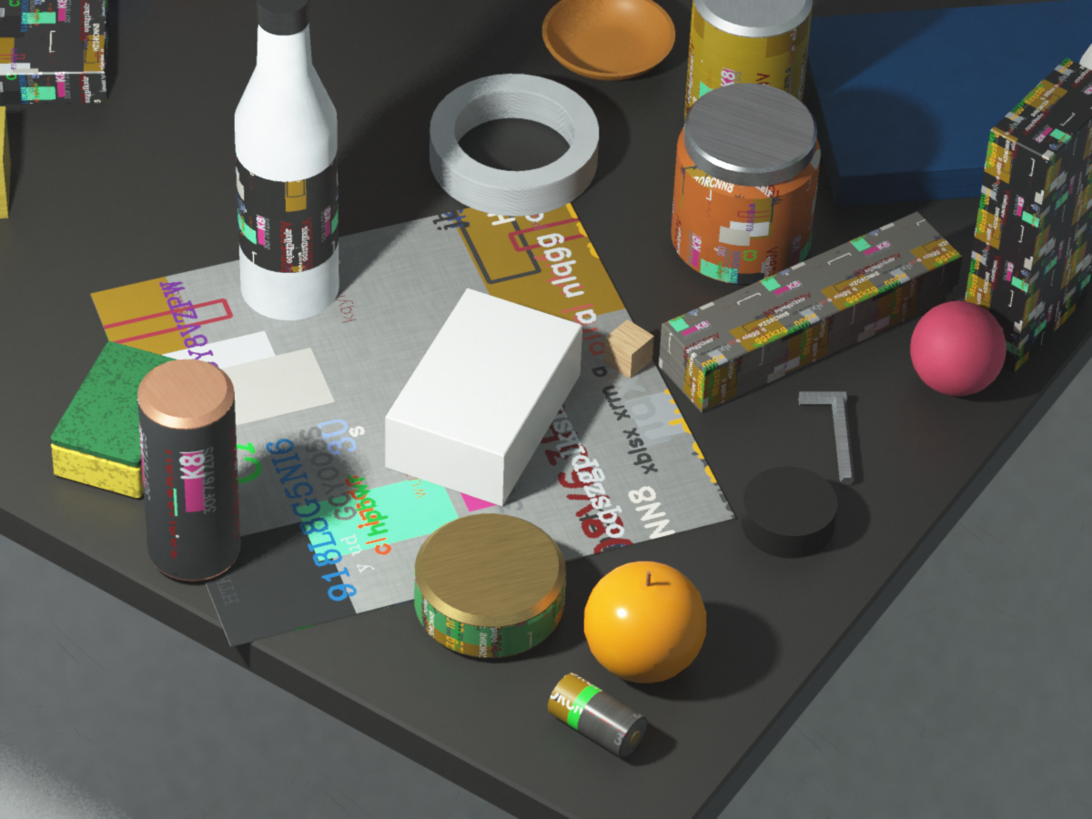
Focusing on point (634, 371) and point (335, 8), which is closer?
point (634, 371)

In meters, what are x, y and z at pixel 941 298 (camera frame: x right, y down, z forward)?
(0.242, -0.068, 2.430)

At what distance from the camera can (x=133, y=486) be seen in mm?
2295

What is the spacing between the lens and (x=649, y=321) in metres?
2.418

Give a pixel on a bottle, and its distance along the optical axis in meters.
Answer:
(287, 172), 2.319 meters

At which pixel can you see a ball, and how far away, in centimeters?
(957, 348), 234.1 centimeters

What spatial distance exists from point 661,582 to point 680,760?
0.098m

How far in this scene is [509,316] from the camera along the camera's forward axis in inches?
92.66

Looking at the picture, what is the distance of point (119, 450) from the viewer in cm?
228.4

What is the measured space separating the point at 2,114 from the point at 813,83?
513mm

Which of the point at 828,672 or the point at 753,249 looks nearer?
the point at 828,672

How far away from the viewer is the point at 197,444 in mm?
2175

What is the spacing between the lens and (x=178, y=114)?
8.316 ft

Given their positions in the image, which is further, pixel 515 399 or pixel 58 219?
pixel 58 219

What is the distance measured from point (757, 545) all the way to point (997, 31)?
0.461m

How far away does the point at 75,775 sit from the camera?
3.022 metres

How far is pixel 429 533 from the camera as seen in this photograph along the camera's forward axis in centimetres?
229.1

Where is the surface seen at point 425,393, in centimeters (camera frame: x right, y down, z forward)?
(-7.0, -0.9, 230.8)

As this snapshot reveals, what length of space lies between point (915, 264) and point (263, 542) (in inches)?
17.20
